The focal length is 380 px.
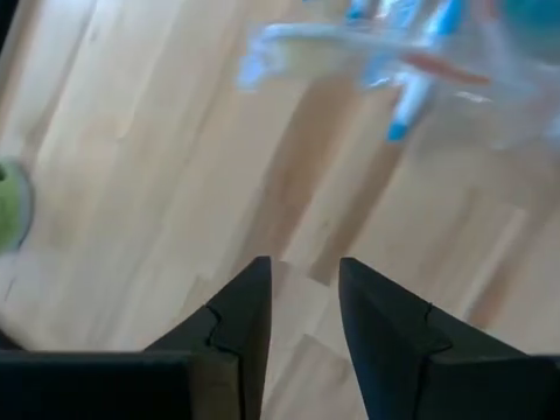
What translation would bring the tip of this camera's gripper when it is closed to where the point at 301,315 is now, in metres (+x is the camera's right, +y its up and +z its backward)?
(0.010, -0.061, -0.180)

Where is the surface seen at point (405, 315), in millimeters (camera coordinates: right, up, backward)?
(23, -20, -71)

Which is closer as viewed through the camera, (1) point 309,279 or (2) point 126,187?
(1) point 309,279

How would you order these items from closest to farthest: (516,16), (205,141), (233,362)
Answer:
(233,362) → (516,16) → (205,141)

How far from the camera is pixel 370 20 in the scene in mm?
277

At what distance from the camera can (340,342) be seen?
0.923 ft

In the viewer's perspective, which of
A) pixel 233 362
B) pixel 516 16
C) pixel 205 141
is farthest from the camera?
pixel 205 141

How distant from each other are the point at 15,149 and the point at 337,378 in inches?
14.65

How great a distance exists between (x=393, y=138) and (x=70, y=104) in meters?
0.30

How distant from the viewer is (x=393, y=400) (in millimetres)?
70

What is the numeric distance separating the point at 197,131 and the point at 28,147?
0.613 ft

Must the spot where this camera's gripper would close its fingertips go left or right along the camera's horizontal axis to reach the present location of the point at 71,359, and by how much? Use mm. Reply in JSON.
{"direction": "left", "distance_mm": 26}

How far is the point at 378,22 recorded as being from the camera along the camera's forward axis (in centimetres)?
27.5

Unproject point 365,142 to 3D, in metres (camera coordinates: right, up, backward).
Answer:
(0.063, 0.049, -0.280)

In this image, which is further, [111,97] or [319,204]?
[111,97]

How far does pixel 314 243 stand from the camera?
28.9 cm

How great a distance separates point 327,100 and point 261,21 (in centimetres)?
8.7

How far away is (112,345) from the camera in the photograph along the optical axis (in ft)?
1.09

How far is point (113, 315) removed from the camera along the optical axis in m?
0.33

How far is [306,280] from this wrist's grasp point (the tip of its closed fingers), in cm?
18.3

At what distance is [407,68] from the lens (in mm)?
269

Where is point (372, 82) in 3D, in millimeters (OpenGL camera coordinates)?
(68, 94, -279)

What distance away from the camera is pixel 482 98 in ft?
0.85

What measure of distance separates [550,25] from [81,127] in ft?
1.24

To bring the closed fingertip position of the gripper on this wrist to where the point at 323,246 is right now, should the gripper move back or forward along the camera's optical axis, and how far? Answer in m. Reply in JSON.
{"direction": "forward", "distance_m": 0.177}

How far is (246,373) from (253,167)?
24.6 cm
